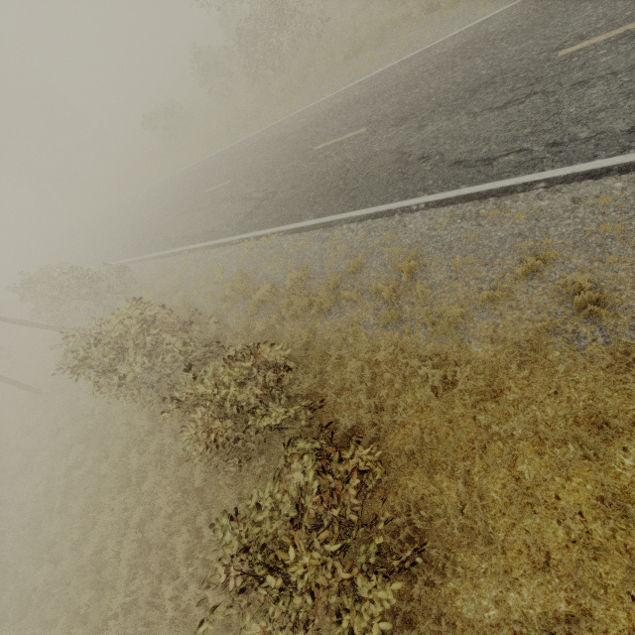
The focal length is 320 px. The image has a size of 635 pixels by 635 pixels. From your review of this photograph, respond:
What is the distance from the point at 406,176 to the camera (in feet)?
28.3

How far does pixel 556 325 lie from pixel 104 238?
28.4m

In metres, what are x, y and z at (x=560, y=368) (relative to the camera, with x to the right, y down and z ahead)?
(3.73, 0.79, 4.88)

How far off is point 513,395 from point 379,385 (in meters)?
2.43

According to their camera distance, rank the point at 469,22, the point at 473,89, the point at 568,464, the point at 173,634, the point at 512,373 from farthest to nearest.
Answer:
the point at 469,22 > the point at 473,89 > the point at 173,634 > the point at 512,373 > the point at 568,464

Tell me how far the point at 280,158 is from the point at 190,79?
31870 mm

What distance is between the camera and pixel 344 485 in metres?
4.29

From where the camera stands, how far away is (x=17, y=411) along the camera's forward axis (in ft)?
58.2

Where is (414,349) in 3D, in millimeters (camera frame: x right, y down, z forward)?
(2019, 673, 6625)

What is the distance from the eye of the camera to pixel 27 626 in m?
9.08

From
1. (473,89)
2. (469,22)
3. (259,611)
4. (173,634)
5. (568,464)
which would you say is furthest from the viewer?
(469,22)

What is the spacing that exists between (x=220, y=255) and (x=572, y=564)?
12.8 metres

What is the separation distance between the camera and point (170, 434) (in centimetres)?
948

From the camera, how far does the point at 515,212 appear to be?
660cm

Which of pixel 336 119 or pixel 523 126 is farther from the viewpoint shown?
pixel 336 119

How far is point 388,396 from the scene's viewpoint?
6547 mm

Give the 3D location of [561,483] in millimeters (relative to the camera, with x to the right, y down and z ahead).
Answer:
(3476, 2372, 4531)

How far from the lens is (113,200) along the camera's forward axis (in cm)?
3022

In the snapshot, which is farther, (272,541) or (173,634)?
(173,634)

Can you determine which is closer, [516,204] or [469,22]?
[516,204]

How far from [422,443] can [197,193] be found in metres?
16.6

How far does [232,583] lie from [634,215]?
26.7 ft

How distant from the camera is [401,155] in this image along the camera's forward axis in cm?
909
